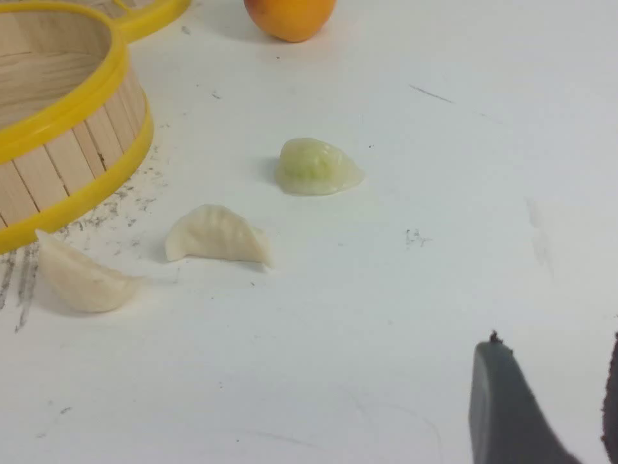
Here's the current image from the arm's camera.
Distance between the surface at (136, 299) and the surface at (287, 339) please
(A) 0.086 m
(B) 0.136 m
A
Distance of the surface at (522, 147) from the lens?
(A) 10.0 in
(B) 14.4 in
B
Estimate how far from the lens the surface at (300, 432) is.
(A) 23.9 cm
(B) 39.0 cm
A
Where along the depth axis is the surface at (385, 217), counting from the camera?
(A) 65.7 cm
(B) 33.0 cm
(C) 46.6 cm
B
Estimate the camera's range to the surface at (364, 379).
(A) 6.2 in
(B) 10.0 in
B
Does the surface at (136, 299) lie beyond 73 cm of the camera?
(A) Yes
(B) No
B
